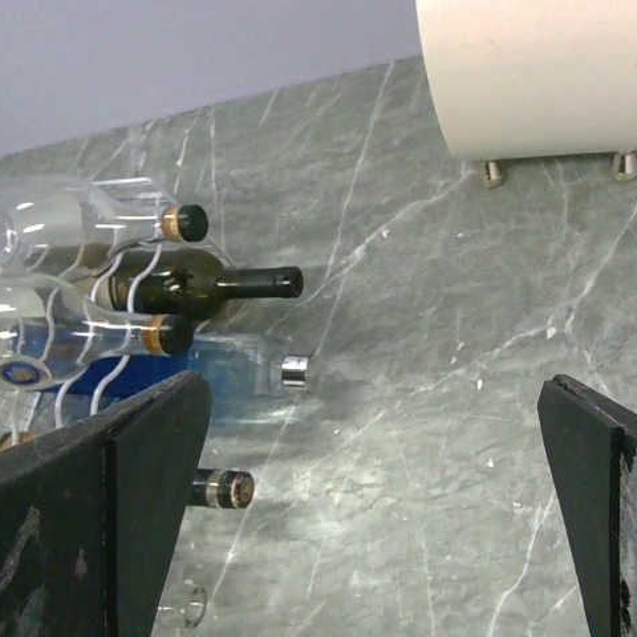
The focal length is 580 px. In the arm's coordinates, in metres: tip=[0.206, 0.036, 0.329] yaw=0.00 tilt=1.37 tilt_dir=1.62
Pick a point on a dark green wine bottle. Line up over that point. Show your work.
Dark green wine bottle: at (191, 284)
Going straight down, the gripper lands at: (492, 541)
Gap right in the image ≈ -0.254 m
Gap up in the image ≈ 0.223 m
Image right, in the arm's axes = (cos(yaw), sin(yaw)) = (cos(0.00), sin(0.00)) = (1.000, 0.000)
Image up, in the arm's axes = (-sin(yaw), cos(yaw)) = (0.000, 1.000)
Move = gap right × image right + gap up × image up = -0.254 × (1.000, 0.000) + 0.223 × (0.000, 1.000) = (-0.254, 0.223) m
Target = tip + move = (0.206, 0.036) + (-0.254, 0.223) = (-0.048, 0.259) m
Length of the move = √((-0.254)² + 0.223²) = 0.338 m
Lined up before the move (within 0.02 m)? 0.338 ≥ 0.02, so no
